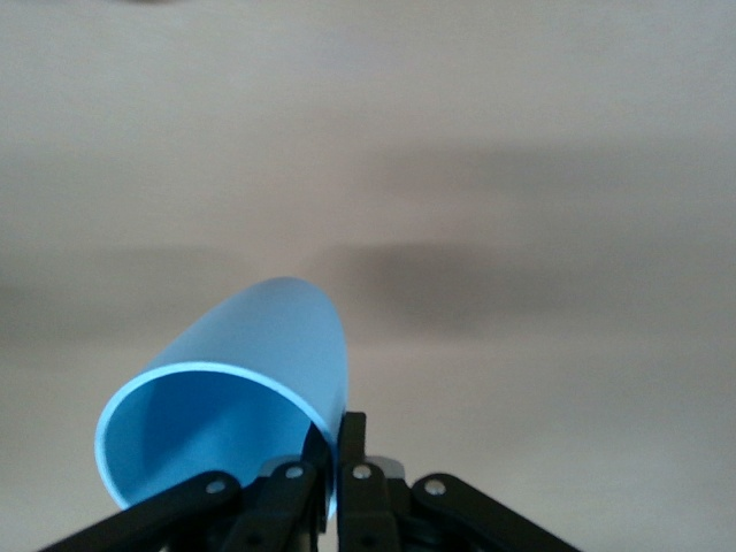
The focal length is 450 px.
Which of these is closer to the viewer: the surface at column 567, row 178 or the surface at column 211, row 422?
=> The surface at column 211, row 422.
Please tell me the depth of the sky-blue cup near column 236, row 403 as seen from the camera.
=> About 8.2 inches.
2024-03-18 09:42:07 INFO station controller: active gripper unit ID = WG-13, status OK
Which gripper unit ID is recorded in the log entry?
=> WG-13
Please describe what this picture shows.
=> A black gripper holds a light blue cup by its rim against a plain, pale grey background with soft shadows.
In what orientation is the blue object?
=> Tipped over sideways
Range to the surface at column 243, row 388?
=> About 8.6 inches.
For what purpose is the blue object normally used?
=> It is normally used for holding a drink.
